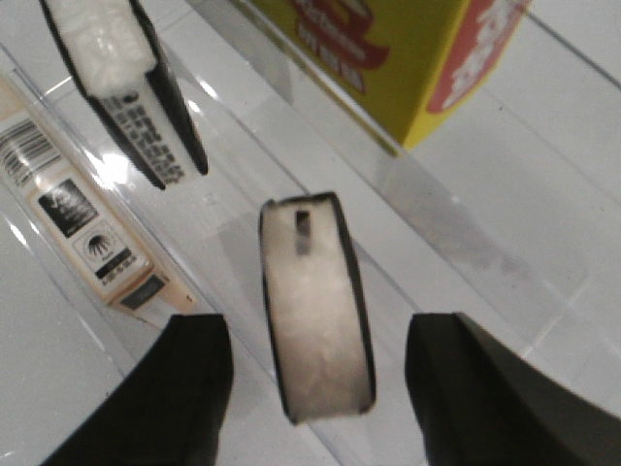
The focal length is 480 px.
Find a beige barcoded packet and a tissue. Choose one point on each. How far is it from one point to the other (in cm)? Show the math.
Beige barcoded packet: at (83, 218), depth ≈ 18.9 cm
Tissue: at (315, 302), depth ≈ 11.9 cm
Offset across the image ≈ 9.2 cm
Depth offset = 18.9 − 11.9 = 7.0 cm
Straight-line distance = √(offset across the image² + depth offset²) = √(9.2² + 7.0²) = 11.6 cm
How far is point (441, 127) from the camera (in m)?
0.31
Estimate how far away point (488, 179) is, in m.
0.30
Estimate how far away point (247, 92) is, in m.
0.31
